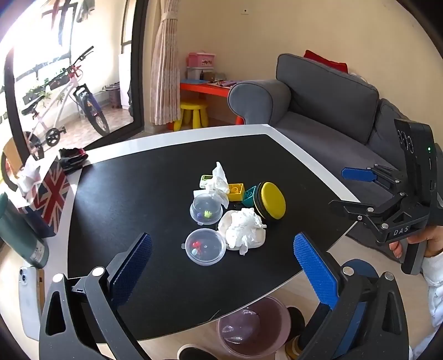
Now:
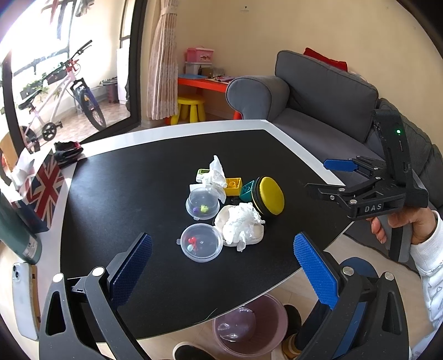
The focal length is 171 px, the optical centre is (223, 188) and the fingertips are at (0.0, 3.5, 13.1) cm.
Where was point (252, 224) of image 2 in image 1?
[254, 229]
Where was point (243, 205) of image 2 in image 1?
[245, 211]
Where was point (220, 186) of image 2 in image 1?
[223, 192]
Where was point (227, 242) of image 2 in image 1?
[230, 246]
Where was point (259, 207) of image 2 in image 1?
[261, 211]
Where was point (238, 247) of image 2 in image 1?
[240, 251]
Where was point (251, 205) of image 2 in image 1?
[252, 211]
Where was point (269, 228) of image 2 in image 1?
[271, 232]
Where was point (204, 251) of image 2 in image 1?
[208, 255]
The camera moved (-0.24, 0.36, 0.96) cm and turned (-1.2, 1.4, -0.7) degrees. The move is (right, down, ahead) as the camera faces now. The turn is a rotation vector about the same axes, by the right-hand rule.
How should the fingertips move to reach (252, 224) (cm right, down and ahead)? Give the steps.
In image 1: (254, 229)
Lens distortion: small
Without the rotation = (254, 229) rotated by (1.2, -1.4, 0.7) degrees = (249, 225)
Disparity in x = 249 − 252 = -3 px, too small to triangulate
Estimated depth ≈ 27.1 cm
Right of the camera ≈ 4.6 cm
Down from the camera ≈ 6.0 cm
From the fingertips = (right, down, depth) − fingertips = (4.6, 6.0, 27.1) − (0.0, 3.5, 13.1) = (4.6, 2.5, 14.0) cm
Between the fingers? no
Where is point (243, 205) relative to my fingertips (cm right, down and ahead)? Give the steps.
In image 1: (245, 211)
Lens distortion: small
Without the rotation = (245, 211) rotated by (1.2, -1.4, 0.7) degrees = (240, 208)
Disparity in x = 240 − 243 = -3 px, too small to triangulate
Estimated depth ≈ 24.9 cm
Right of the camera = (x − centre x) × depth / focal length = (243 − 223) × 24.9 / 171 = 2.9 cm
Down from the camera = (y − centre y) × depth / focal length = (205 − 188) × 24.9 / 171 = 2.5 cm
From the fingertips = (right, down, depth) − fingertips = (2.9, 2.5, 24.9) − (0.0, 3.5, 13.1) = (2.9, -1.0, 11.8) cm
Between the fingers? no
